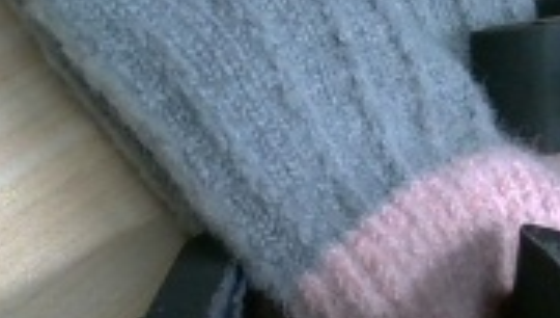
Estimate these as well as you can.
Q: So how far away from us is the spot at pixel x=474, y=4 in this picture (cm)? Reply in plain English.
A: That's 13.0 centimeters.
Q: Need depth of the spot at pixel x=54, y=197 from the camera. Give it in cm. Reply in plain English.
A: It's 10.0 centimeters away.
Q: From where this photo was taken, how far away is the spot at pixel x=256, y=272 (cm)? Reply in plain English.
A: Depth: 9.3 centimeters.
